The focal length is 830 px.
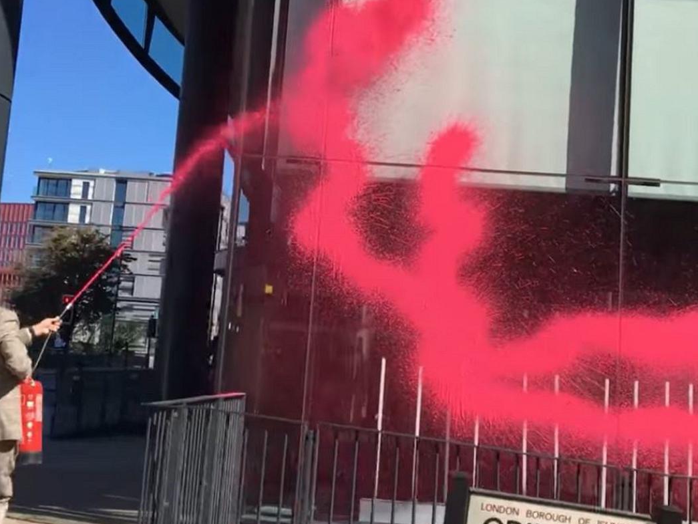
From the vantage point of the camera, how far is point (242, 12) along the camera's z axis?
1424 cm

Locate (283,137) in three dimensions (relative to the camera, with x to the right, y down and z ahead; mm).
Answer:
(-589, -1121, 7450)

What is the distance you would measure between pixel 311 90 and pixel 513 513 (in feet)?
15.9

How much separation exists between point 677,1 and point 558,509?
577 cm

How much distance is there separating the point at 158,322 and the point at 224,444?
955 centimetres

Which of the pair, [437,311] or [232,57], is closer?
[437,311]

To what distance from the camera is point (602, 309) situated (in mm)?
7537

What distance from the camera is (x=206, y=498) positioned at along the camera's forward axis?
506 centimetres

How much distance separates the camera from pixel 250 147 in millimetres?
7359

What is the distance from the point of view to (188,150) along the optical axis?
1498cm

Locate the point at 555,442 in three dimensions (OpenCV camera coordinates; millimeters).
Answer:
(1831, 1597, 7475)

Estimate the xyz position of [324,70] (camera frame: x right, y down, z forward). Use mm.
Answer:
(-228, -1762, 7623)

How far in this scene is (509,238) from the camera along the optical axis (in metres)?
7.58

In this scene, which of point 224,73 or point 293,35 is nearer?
point 293,35

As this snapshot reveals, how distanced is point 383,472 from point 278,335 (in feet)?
4.88

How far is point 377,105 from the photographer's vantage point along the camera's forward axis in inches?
301

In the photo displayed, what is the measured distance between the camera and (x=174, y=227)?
1459 cm

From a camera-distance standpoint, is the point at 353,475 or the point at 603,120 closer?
the point at 353,475

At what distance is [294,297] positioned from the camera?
7310mm

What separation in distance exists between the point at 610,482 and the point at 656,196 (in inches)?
99.6

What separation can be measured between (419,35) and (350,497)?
4.18 m

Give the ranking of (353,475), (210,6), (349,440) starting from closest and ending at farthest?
(353,475)
(349,440)
(210,6)

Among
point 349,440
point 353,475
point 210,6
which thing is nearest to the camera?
point 353,475
